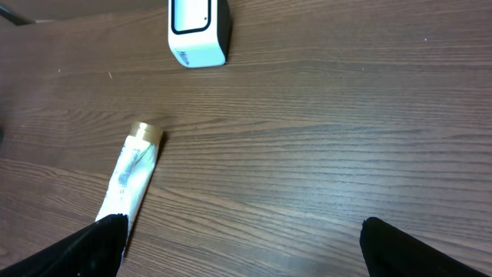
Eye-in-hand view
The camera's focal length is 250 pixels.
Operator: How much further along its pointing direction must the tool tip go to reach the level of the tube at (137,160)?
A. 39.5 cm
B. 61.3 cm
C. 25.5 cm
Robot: C
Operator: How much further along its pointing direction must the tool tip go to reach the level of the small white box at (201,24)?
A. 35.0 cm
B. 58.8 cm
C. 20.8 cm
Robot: A
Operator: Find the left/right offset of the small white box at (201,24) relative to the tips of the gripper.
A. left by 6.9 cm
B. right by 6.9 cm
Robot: A
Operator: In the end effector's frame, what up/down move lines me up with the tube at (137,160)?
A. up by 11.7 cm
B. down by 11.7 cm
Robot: B
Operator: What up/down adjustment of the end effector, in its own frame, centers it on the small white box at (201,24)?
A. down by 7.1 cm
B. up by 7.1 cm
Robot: B
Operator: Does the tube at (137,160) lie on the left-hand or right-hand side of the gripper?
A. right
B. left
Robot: B
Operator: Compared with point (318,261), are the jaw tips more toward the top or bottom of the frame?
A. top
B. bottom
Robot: A
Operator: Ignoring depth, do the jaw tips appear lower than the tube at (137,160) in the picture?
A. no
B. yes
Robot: B
